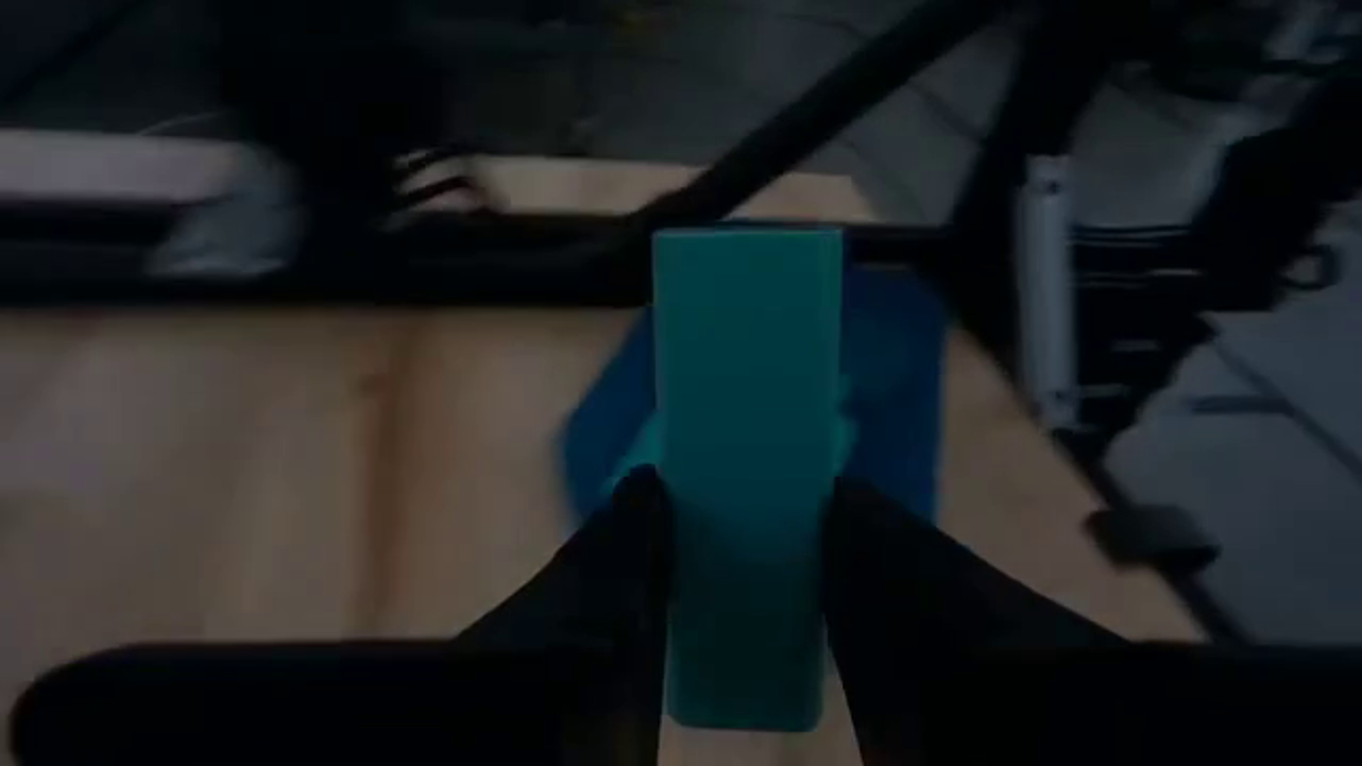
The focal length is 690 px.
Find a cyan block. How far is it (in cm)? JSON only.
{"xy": [745, 469], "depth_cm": 9.5}
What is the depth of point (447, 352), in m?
0.353
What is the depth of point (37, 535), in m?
0.249
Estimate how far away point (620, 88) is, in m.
2.752
